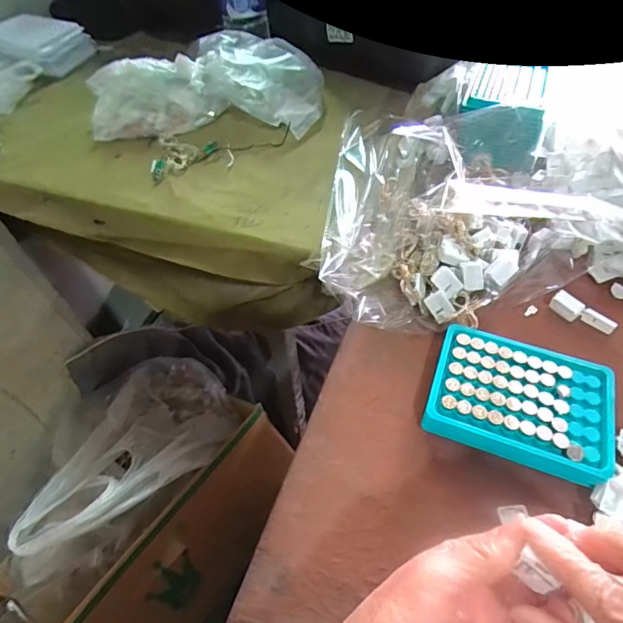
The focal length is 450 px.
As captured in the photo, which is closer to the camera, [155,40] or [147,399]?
[147,399]

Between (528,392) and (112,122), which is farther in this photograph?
(112,122)

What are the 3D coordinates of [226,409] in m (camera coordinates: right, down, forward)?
(-0.135, 0.155, 0.712)

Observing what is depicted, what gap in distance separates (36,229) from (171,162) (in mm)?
338

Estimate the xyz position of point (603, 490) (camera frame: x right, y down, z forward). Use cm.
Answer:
(20.4, 12.5, 31.4)

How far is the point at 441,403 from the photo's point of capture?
0.348 m

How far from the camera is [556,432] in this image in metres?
0.329

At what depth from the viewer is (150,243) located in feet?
1.662

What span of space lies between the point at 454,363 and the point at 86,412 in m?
0.618

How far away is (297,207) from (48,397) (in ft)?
1.790

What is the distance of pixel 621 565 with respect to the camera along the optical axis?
0.608 ft

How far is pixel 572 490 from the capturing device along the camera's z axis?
331mm

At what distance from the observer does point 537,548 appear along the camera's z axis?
20.6 centimetres

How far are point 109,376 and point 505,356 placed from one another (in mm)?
683

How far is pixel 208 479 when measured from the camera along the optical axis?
583 mm

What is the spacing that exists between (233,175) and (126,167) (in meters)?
0.147

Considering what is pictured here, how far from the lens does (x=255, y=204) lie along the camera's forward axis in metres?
0.494

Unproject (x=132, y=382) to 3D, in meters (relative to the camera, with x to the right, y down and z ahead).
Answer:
(-0.282, 0.112, 0.710)

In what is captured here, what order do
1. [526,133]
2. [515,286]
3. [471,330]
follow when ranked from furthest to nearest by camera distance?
1. [526,133]
2. [515,286]
3. [471,330]

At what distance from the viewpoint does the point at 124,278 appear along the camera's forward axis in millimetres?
663

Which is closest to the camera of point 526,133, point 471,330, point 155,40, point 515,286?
point 471,330

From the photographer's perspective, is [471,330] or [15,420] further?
[15,420]

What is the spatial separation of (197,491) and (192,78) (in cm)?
51.3
